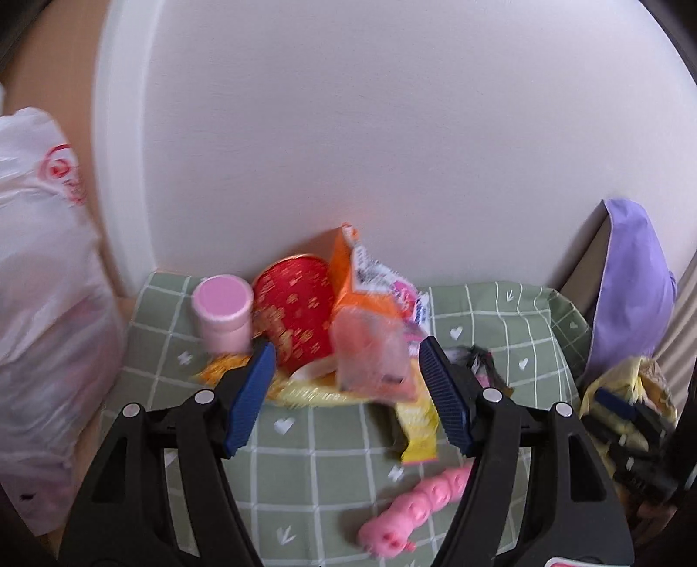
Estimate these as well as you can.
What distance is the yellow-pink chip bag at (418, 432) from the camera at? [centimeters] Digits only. 19.8
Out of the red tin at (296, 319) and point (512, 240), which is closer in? red tin at (296, 319)
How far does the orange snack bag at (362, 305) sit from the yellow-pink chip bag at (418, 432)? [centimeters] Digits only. 13.7
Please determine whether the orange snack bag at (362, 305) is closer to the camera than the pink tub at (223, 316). Yes
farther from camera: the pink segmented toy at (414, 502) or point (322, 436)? point (322, 436)
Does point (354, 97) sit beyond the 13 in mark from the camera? No
